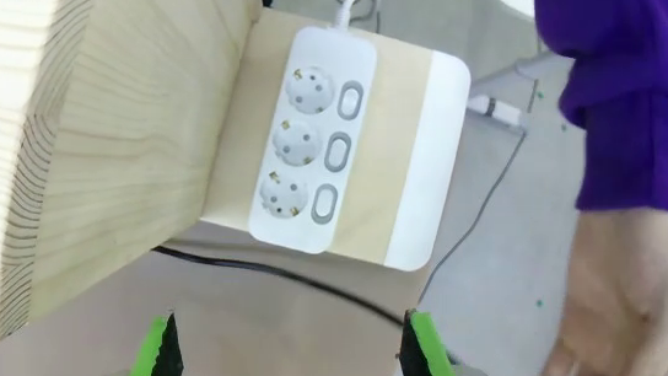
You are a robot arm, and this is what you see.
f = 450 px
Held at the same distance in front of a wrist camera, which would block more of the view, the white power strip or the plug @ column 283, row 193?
The white power strip

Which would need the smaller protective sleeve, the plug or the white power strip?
The plug

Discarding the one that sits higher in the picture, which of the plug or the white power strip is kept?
The plug

